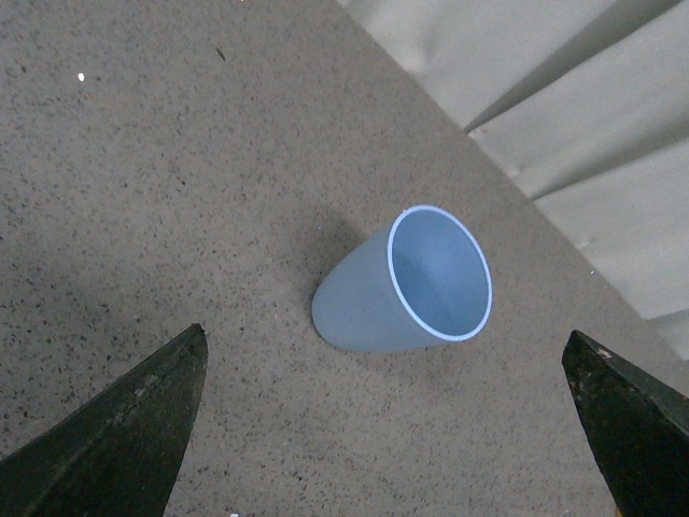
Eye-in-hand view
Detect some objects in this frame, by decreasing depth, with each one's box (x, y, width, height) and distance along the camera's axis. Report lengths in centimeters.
- white curtain: [340, 0, 349, 359], 43.3 cm
- light blue plastic cup: [312, 206, 180, 146], 29.6 cm

